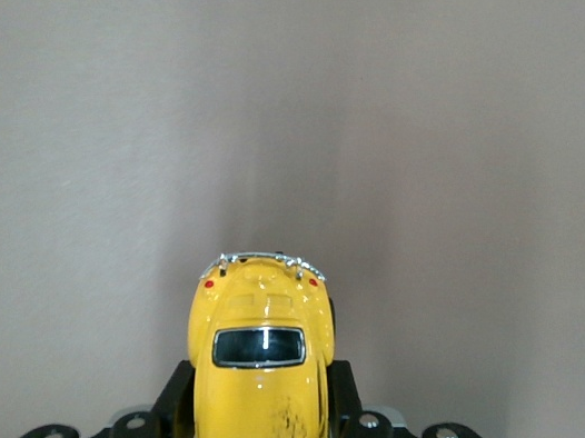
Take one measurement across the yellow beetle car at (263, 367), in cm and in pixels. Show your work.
Physical size ~ 4.0 cm
Opposite edges: (195, 367), (326, 367)
Apparent size = 326 - 195 = 131 px
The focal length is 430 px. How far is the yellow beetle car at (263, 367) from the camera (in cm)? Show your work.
Depth = focal length * physical size / apparent size = 430 * 4.0 / 131 = 13.1 cm
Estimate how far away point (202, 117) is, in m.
0.247
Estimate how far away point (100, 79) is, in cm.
23.6
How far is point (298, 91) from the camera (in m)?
0.257
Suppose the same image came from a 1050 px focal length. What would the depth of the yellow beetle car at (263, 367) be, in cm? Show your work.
Depth = focal length * physical size / apparent size = 1050 * 4.0 / 131 = 32.1 cm
